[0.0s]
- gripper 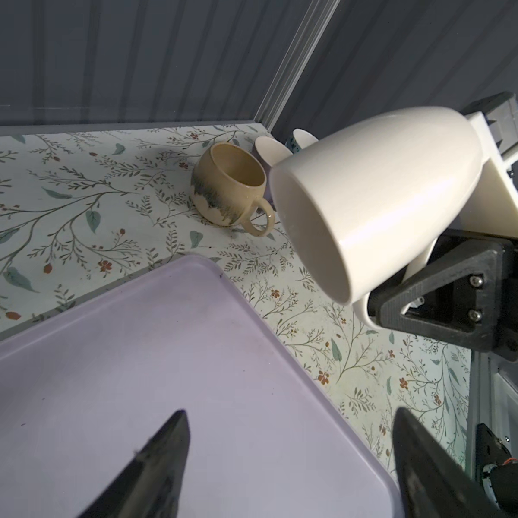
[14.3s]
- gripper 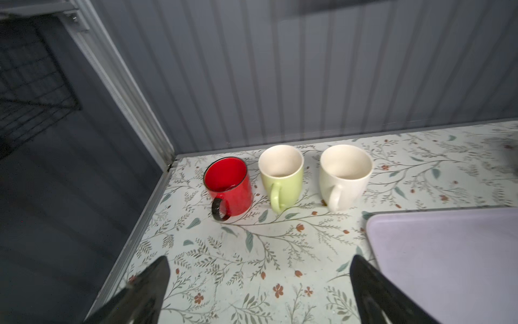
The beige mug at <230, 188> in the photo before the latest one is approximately 10cm in width.
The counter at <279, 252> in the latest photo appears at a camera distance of 32cm.
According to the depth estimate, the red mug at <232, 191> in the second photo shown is 33cm from the camera.
